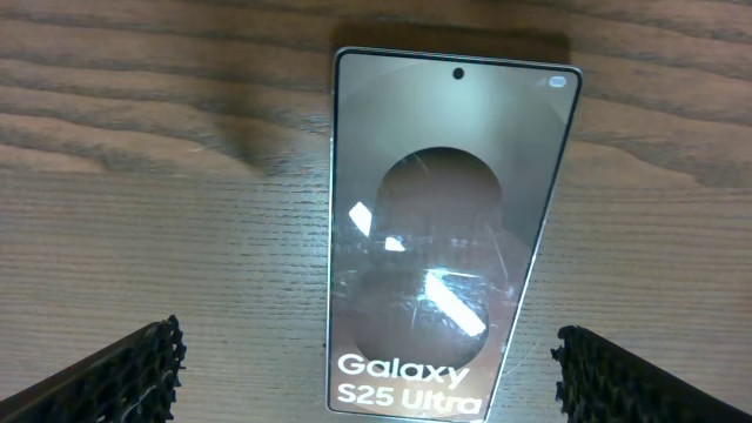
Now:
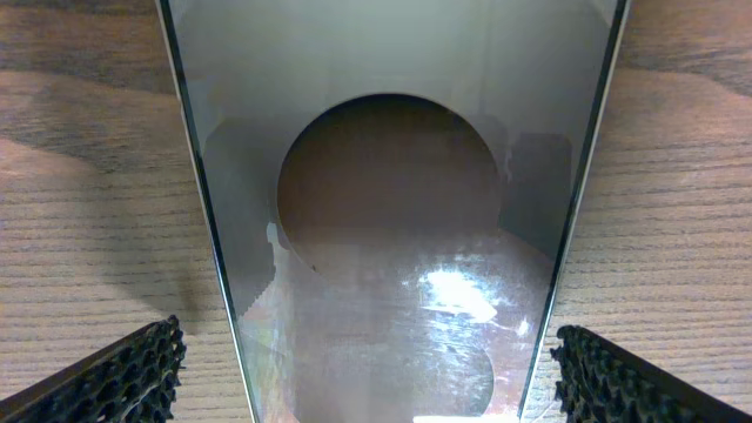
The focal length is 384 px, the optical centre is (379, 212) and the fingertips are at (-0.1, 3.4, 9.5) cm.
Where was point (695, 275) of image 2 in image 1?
[620, 269]
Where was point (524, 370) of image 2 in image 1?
[509, 320]
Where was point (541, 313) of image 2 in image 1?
[521, 283]
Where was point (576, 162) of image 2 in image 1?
[547, 192]
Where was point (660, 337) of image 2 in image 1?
[600, 311]
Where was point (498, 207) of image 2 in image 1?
[500, 216]
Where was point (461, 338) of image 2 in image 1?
[471, 295]
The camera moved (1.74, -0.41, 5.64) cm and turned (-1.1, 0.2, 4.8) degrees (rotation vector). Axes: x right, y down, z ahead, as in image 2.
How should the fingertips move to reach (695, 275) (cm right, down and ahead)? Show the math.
In image 1: (620, 269)
Lens distortion: small
Without the rotation = (620, 269) rotated by (1.1, -0.2, -4.8) degrees = (621, 241)
Parallax in x = 621 - 695 = -74 px
Pixels from centre = 621 - 379 = 242 px
Depth = (focal length · move right - pixels from centre · move ahead) / parallax = (384 · 1.74 - 242 · 5.64) / (-74) = (668.16 - 1364.88) / (-74) = -696.72 / (-74) = 9.4 cm
Right of the camera = (x - centre x) · depth / focal length = (695 - 379) · 9.4 / 384 = 7.7 cm
Down from the camera = (y - centre y) · depth / focal length = (275 - 212) · 9.4 / 384 = 1.5 cm
Offset = (right, down, depth) - fingertips = (7.7, 1.5, 9.4) - (-0.1, 3.4, 9.5) = (7.8, -1.9, -0.1) cm
If I closed now, would that point be between the fingertips? no
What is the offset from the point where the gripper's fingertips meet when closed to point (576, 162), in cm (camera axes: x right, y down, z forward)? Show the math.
In image 1: (547, 192)
Lens distortion: small
Without the rotation = (547, 192) rotated by (1.1, -0.2, -4.8) degrees = (543, 171)
Parallax in x = 543 - 576 = -33 px
Pixels from centre = 543 - 379 = 164 px
Depth = (focal length · move right - pixels from centre · move ahead) / parallax = (384 · 1.74 - 164 · 5.64) / (-33) = (668.16 - 924.96) / (-33) = -256.8 / (-33) = 7.8 cm
Right of the camera = (x - centre x) · depth / focal length = (576 - 379) · 7.8 / 384 = 4.0 cm
Down from the camera = (y - centre y) · depth / focal length = (162 - 212) · 7.8 / 384 = -1.0 cm
Offset = (right, down, depth) - fingertips = (4.0, -1.0, 7.8) - (-0.1, 3.4, 9.5) = (4.1, -4.4, -1.7) cm
If I closed now, would that point be between the fingertips? no
